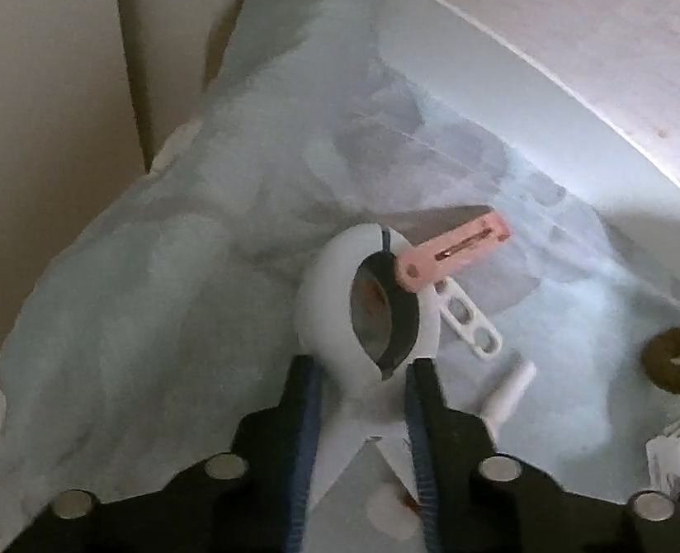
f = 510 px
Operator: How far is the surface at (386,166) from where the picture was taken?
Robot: The depth is 153 millimetres.
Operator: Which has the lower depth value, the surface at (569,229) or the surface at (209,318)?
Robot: The surface at (209,318) is in front.
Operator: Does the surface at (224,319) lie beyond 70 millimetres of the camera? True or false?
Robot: True
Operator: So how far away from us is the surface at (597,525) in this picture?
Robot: It's roughly 64 millimetres from the lens.
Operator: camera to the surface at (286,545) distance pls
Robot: 64 millimetres or so.
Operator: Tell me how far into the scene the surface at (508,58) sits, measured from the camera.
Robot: 144 millimetres.
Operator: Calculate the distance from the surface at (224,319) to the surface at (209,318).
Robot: It comes to 4 millimetres.
